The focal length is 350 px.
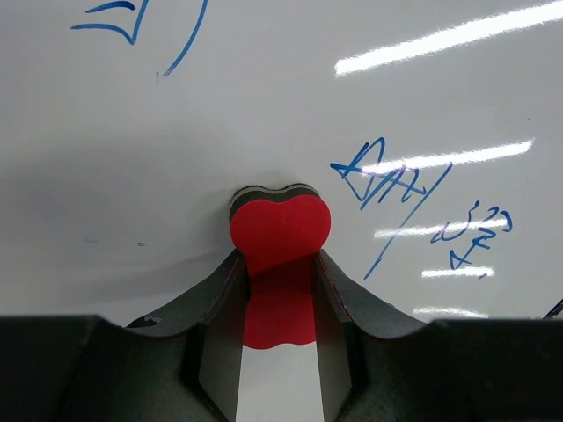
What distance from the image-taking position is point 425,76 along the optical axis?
0.134m

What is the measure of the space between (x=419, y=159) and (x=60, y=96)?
142 mm

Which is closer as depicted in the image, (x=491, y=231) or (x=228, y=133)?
(x=228, y=133)

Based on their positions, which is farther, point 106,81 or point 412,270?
point 412,270

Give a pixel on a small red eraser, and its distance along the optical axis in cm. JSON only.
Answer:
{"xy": [279, 229], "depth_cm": 12.7}

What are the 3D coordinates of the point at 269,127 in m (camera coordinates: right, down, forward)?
(-0.005, -0.035, 0.135)

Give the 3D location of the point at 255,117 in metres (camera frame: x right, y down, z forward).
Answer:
(-0.011, -0.038, 0.133)

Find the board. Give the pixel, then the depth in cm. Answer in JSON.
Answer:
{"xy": [265, 105], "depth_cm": 13.2}

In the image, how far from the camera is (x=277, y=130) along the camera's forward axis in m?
0.136

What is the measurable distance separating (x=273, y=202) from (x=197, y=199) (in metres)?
0.038

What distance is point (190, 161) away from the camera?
0.451 feet

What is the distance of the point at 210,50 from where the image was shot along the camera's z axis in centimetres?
12.2

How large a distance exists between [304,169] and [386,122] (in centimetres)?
3.8

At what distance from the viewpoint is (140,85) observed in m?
0.124

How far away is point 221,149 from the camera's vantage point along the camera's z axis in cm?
13.7

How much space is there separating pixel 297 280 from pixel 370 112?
0.238 ft

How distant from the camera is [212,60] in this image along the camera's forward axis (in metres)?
0.123

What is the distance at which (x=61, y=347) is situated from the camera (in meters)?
0.033

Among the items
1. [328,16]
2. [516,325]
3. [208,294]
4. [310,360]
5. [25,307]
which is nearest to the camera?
[516,325]
